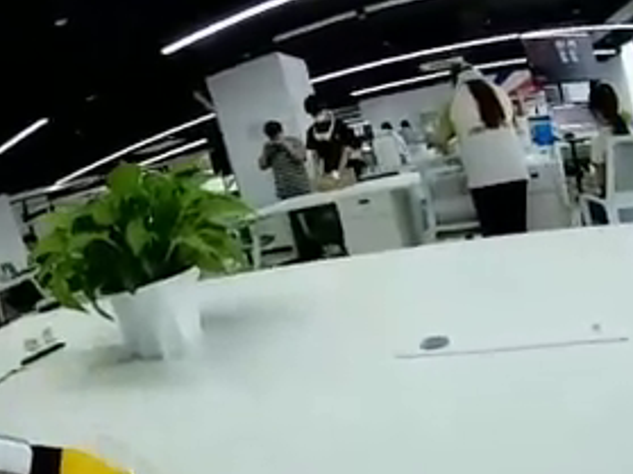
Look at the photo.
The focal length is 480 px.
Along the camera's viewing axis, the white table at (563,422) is 14.0 in out.
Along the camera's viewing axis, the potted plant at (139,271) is 28.4 in out.
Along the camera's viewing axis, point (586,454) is 12.0 in out.
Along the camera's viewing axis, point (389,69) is 258.1 in out.
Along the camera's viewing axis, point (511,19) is 223.1 in out.
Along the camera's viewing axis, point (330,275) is 41.0 in out.
